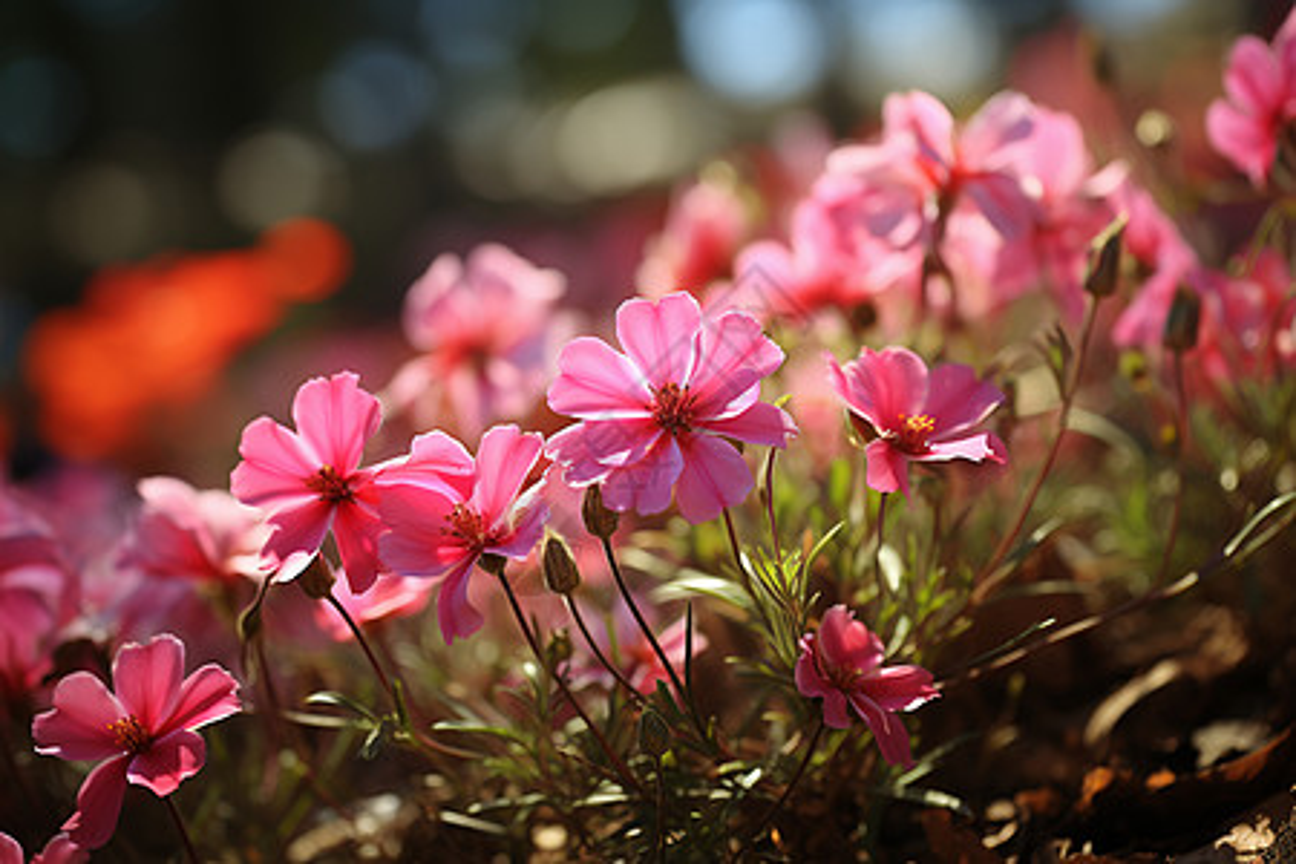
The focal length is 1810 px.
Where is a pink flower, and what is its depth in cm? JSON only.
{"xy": [666, 407], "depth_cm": 21.1}
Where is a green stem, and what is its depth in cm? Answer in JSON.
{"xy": [1046, 465], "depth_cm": 23.4}
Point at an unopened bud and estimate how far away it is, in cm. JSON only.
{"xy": [1107, 260], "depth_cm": 23.3}
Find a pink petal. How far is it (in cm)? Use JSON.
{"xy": [732, 364], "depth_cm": 21.0}
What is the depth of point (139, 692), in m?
0.213
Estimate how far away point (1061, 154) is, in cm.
25.6
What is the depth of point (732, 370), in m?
0.210
